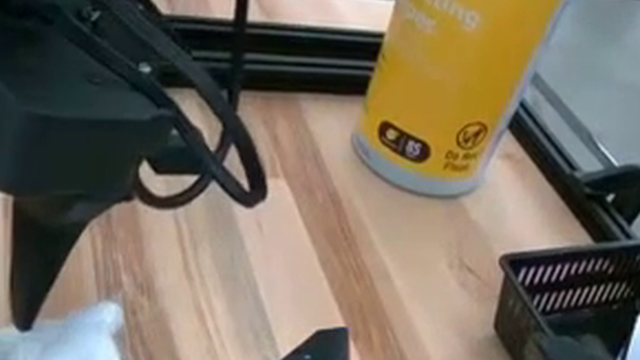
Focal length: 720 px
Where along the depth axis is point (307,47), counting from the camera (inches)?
around 24.6 in
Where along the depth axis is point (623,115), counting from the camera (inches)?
around 107.3 in
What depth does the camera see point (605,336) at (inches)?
around 17.8 in
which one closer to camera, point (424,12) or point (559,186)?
point (424,12)
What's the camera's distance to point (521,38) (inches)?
around 17.7 in
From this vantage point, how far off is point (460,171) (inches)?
around 20.2 in
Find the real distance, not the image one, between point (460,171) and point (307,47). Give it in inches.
around 7.4 in
